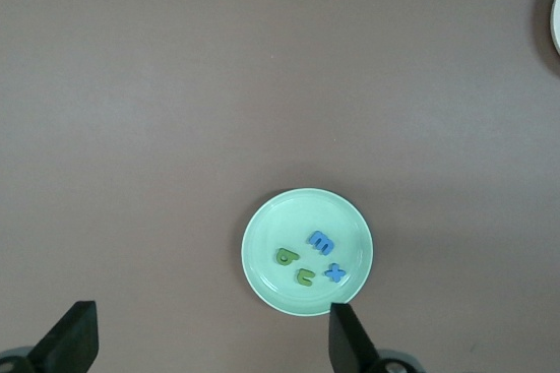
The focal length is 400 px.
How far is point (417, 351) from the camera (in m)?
0.638
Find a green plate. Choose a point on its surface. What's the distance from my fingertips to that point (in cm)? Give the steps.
Where the fingertips would meet: pixel (213, 325), depth: about 16.4 cm
Green plate: pixel (274, 229), depth: about 61.9 cm
Ahead = object depth - fingertip depth = 61.9 - 16.4 = 45.5 cm
Right of the fingertips: about 6.8 cm
Down from the fingertips: about 2.1 cm
Total distance = sqrt(ahead^2 + right^2 + down^2) = sqrt(45.5^2 + 6.8^2 + 2.1^2) = 46.1 cm
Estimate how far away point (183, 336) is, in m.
0.640
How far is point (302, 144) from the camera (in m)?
0.613
